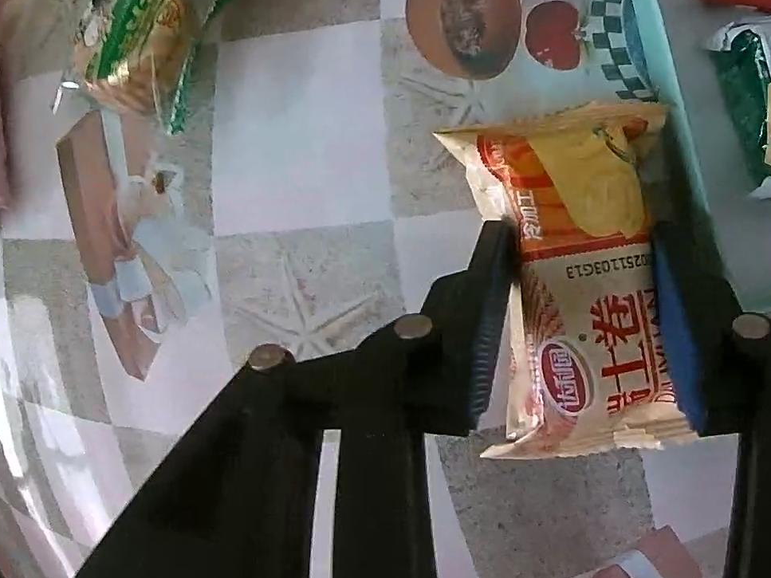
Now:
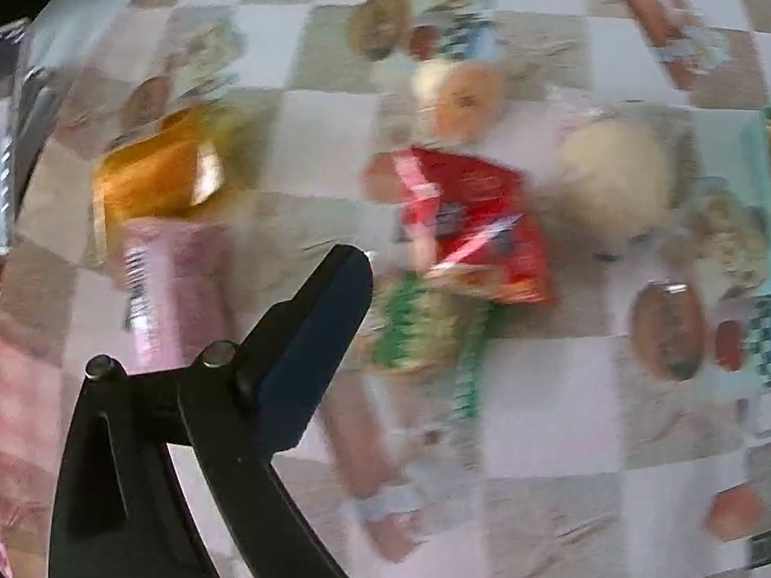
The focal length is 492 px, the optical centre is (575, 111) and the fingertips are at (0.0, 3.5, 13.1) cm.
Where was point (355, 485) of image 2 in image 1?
[93, 266]
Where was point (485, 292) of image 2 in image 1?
out of view
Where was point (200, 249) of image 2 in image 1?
out of view
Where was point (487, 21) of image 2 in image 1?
out of view
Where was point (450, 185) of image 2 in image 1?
out of view
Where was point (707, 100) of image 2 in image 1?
out of view
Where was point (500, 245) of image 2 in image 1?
out of view
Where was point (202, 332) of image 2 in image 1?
out of view
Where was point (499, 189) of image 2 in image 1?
out of view
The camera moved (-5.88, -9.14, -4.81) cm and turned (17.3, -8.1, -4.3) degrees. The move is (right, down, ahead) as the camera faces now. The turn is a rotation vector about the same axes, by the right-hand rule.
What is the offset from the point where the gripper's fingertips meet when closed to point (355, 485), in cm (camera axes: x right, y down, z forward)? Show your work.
In image 1: (93, 266)
Lens distortion: too large to triangulate
Depth ~ 15.1 cm
Right of the camera ~ -9.5 cm
Down from the camera ~ 16.2 cm
From the fingertips = (right, down, depth) - fingertips = (-9.5, 16.2, 15.1) - (0.0, 3.5, 13.1) = (-9.5, 12.7, 2.0) cm
Between the fingers? no
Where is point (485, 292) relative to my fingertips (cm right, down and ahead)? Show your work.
In image 1: out of view, so can't triangulate
Depth ~ 18.1 cm
Right of the camera ~ -3.5 cm
Down from the camera ~ 7.1 cm
From the fingertips = (right, down, depth) - fingertips = (-3.5, 7.1, 18.1) - (0.0, 3.5, 13.1) = (-3.5, 3.6, 5.0) cm
Between the fingers? no
